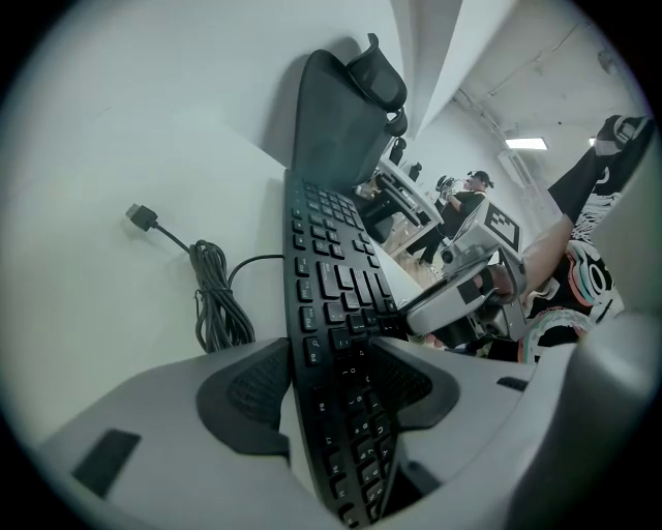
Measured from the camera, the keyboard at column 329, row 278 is 5.0 in away.
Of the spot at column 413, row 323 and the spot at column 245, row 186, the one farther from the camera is the spot at column 245, row 186.
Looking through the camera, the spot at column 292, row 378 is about 3.1 in away.
